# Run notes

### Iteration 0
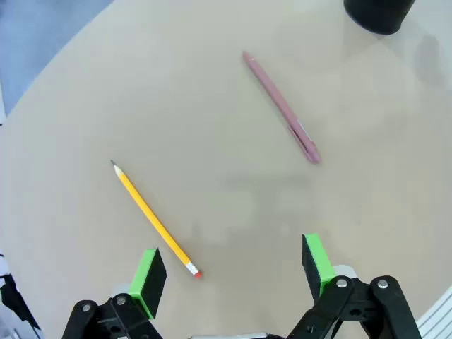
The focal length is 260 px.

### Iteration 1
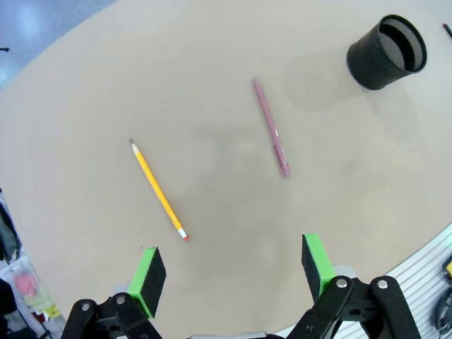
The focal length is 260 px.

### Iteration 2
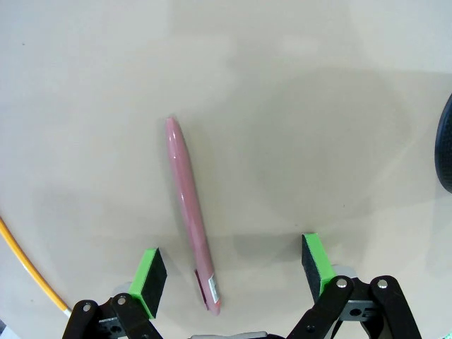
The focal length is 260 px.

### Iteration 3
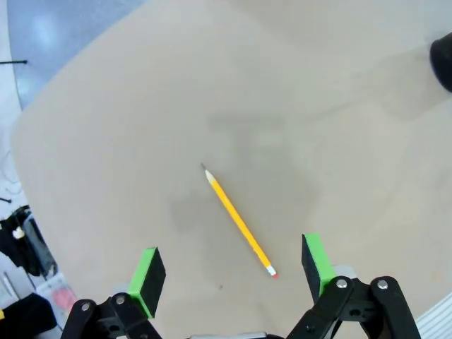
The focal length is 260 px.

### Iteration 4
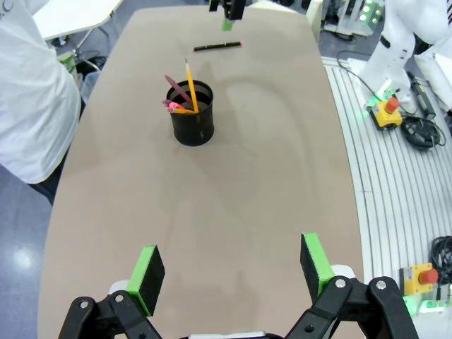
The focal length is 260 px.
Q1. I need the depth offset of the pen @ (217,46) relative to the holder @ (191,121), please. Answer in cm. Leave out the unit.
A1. 20.0

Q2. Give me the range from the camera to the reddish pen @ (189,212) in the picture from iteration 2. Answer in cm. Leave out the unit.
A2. 13.5

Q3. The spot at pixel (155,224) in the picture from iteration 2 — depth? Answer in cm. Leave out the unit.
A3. 14.5

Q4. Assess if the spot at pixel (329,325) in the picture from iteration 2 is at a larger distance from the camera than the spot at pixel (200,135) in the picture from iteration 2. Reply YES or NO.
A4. NO

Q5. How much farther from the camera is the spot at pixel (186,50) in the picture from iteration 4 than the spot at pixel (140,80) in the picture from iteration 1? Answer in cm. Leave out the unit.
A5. 29.4

